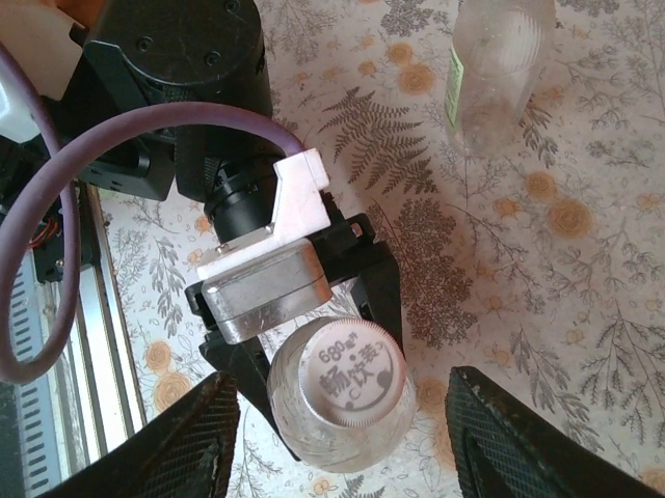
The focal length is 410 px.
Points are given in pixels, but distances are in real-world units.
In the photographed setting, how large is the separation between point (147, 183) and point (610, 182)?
0.389 metres

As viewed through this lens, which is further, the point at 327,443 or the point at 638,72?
the point at 638,72

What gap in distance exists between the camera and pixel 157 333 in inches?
16.02

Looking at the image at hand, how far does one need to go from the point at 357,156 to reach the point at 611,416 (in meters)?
0.321

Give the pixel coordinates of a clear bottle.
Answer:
(301, 421)

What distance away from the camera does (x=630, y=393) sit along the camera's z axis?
318 mm

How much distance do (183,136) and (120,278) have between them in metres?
0.310

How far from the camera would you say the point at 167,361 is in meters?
0.396

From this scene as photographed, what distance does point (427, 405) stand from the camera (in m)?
0.343

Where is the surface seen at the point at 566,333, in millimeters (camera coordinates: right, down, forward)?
(197, 68, 339)

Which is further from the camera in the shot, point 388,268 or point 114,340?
point 114,340

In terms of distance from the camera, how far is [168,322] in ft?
1.340

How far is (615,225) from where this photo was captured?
0.358 m

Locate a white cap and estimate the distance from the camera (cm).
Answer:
(348,378), 10.9 cm

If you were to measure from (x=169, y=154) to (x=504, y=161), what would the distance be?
310 millimetres

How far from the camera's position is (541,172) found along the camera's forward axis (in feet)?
1.261

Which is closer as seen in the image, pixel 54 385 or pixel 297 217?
pixel 297 217

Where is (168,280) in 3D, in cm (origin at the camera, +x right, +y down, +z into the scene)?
(-17.3, 2.9, 42.2)

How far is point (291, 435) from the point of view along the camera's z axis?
0.147 meters
